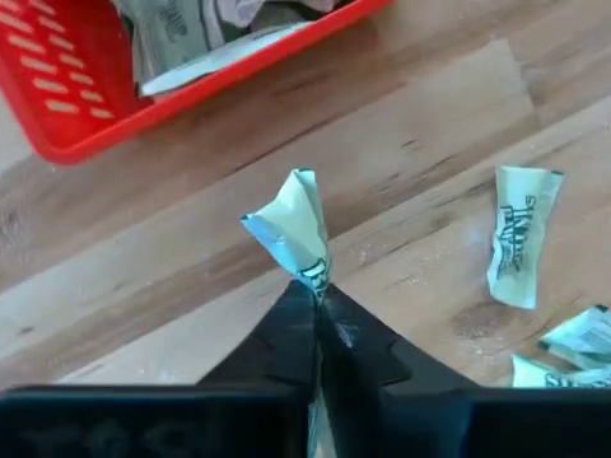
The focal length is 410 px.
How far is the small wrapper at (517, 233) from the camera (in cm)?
17.8
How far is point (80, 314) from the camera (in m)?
0.175
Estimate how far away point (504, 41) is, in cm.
17.5
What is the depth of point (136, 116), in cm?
11.3
